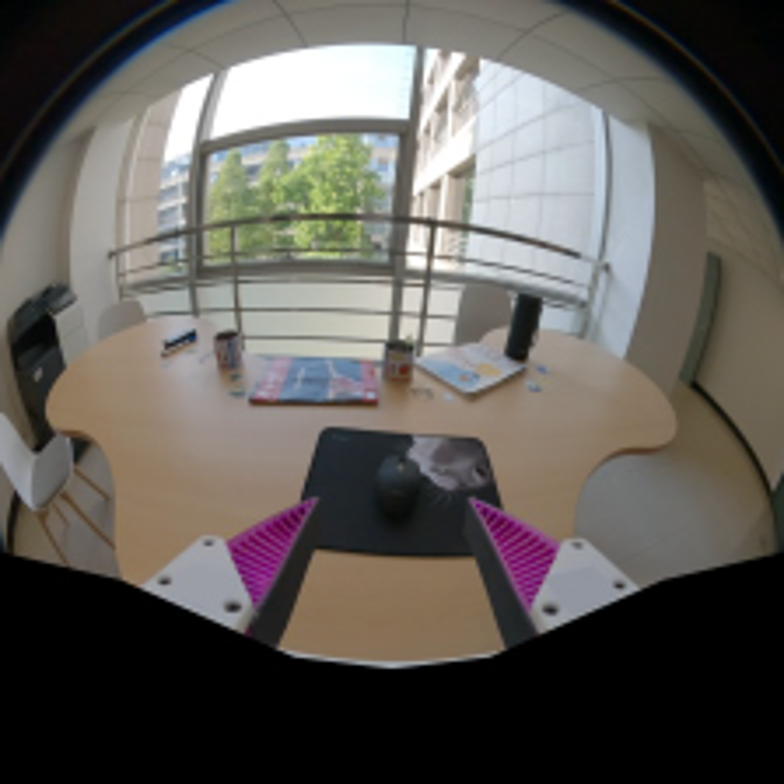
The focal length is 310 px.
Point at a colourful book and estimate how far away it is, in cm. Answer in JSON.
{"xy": [313, 379], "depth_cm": 68.6}
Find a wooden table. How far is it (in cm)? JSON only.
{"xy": [176, 439], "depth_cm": 47.3}
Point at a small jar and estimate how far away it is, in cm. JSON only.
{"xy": [400, 358], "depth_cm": 68.4}
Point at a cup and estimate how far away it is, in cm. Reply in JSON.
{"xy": [229, 355], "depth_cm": 68.9}
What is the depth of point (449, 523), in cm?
39.4
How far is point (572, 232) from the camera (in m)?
2.09
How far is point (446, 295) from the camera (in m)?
1.98
